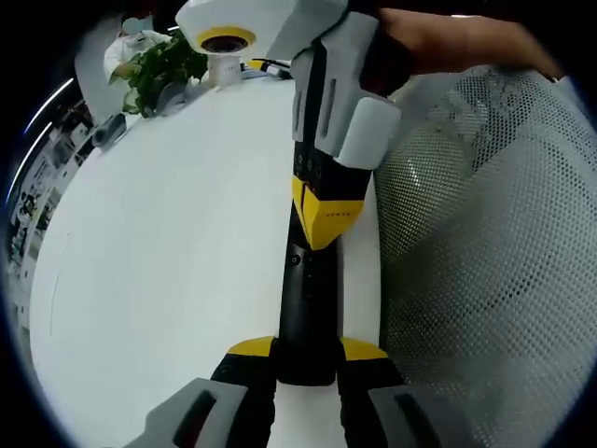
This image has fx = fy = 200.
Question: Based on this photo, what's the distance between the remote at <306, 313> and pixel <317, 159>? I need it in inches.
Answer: That's roughly 3.6 inches.

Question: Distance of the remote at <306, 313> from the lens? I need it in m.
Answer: Looks like 0.120 meters.

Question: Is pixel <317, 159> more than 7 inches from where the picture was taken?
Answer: No

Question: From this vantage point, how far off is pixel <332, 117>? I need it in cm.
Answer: The camera is 6.5 centimeters from pixel <332, 117>.

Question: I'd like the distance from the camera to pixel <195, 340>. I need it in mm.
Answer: Looks like 118 millimeters.

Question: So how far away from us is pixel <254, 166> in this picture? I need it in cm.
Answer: I'd say 20.5 centimeters.

